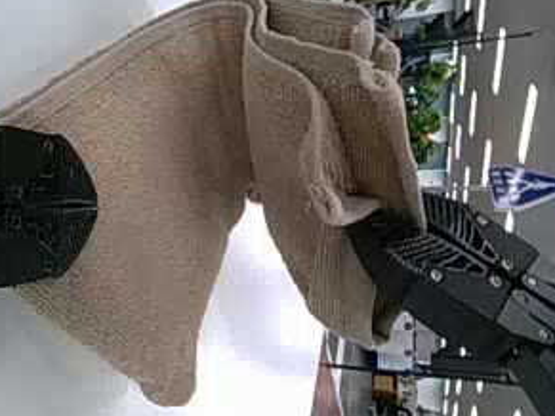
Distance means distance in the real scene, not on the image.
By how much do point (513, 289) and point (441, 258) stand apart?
1.25 inches

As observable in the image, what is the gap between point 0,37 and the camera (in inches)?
5.97

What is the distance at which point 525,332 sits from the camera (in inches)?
7.17

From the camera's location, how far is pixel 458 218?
215 millimetres

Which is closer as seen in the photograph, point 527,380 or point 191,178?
point 527,380

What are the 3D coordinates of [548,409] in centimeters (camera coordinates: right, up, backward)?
(10.5, -7.9, -17.5)

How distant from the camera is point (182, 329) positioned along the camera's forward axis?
0.784 ft

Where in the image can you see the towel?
(155, 142)

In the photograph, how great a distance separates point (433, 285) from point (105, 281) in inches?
6.01

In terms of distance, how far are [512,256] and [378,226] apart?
6.0cm

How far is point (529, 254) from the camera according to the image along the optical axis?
8.08 inches

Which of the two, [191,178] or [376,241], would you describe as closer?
[376,241]

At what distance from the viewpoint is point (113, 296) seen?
0.648ft

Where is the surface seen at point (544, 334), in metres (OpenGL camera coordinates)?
(0.109, -0.052, -0.183)

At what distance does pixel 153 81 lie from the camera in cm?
20.3

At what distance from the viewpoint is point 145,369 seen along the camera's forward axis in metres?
0.212

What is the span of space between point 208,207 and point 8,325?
0.412 feet
